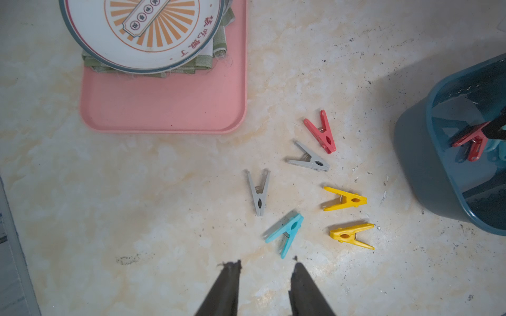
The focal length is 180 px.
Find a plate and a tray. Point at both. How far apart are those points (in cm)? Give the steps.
Plate: pixel (143, 36), depth ~ 23.5 cm
Tray: pixel (183, 103), depth ~ 24.4 cm
Difference across the image ~ 9.5 cm
Depth difference = 24.4 - 23.5 = 0.9 cm
Total distance = sqrt(difference across the image**2 + depth difference**2) = sqrt(9.5**2 + 0.9**2) = 9.5 cm
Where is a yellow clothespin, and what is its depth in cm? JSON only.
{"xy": [343, 235], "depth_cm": 22.9}
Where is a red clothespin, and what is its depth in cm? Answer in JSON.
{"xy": [324, 136], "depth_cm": 23.4}
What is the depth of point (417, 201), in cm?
23.6
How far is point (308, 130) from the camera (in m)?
0.243
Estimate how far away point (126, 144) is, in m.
0.239
